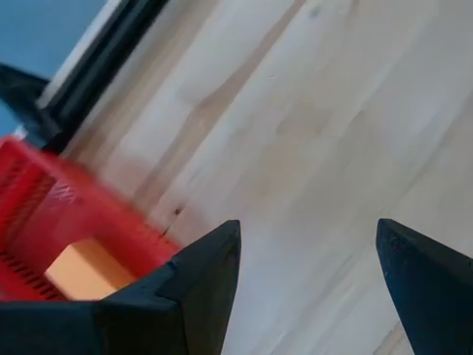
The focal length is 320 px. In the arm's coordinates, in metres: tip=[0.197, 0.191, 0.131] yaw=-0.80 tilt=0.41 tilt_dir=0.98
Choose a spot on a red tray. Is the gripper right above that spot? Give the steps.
Red tray: at (39, 206)
Spot straight below the gripper: (314, 213)
Gap right in the image ≈ -0.230 m
Gap up in the image ≈ 0.006 m
Image right, in the arm's axes = (cos(yaw), sin(yaw)) = (cos(-0.80), sin(-0.80)) = (0.697, -0.717)
Image up, in the arm's axes = (-sin(yaw), cos(yaw)) = (0.717, 0.697)
Move = gap right × image right + gap up × image up = -0.230 × (0.697, -0.717) + 0.006 × (0.717, 0.697) = (-0.156, 0.169) m
Target = tip + move = (0.197, 0.191) + (-0.156, 0.169) = (0.041, 0.360) m
Distance to move = √((-0.156)² + 0.169²) = 0.230 m
Lined up (within 0.02 m)? 0.230 ≥ 0.02, so no
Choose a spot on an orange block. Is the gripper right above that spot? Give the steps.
Orange block: at (88, 275)
Spot straight below the gripper: (314, 213)
Gap right in the image ≈ -0.168 m
Gap up in the image ≈ -0.045 m
Image right, in the arm's axes = (cos(yaw), sin(yaw)) = (cos(-0.80), sin(-0.80)) = (0.697, -0.717)
Image up, in the arm's axes = (-sin(yaw), cos(yaw)) = (0.717, 0.697)
Move = gap right × image right + gap up × image up = -0.168 × (0.697, -0.717) + (-0.045) × (0.717, 0.697) = (-0.149, 0.089) m
Target = tip + move = (0.197, 0.191) + (-0.149, 0.089) = (0.048, 0.280) m
Distance to move = √((-0.149)² + 0.089²) = 0.174 m
Lined up (within 0.02 m)? 0.174 ≥ 0.02, so no
